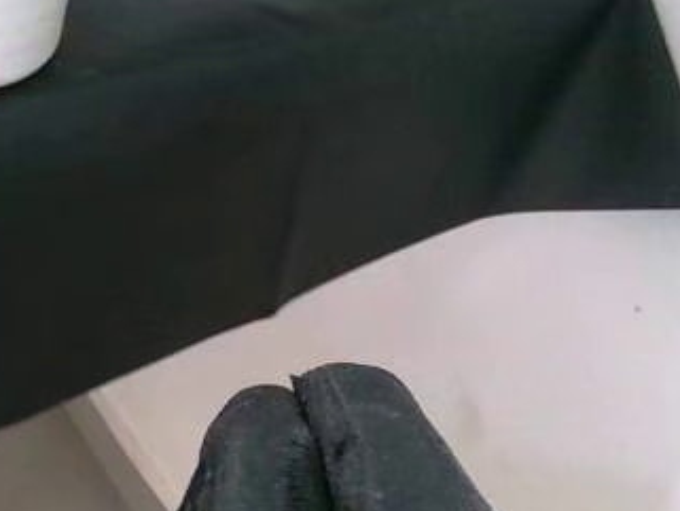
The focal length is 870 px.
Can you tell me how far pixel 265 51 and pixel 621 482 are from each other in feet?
1.096

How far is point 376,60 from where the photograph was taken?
0.324 m

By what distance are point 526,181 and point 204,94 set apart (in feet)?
0.684

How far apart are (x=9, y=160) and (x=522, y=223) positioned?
0.290 metres

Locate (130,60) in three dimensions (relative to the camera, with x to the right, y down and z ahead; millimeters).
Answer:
(-64, -59, 260)

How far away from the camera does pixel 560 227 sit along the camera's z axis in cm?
44.7

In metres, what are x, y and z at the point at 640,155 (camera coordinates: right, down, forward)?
(0.134, -0.044, 0.409)

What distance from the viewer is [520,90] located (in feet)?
1.286

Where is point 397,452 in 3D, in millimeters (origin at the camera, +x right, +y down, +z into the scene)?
(5, 17, 73)

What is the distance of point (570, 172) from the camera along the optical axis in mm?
430

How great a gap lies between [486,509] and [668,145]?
14.17 inches

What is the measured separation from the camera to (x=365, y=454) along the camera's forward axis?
0.238 feet

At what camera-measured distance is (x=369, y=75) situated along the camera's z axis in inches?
12.84

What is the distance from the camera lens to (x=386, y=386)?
3.42 inches

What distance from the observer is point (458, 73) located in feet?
1.184

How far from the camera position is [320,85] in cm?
31.0

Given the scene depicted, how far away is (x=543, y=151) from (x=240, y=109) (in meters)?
0.188
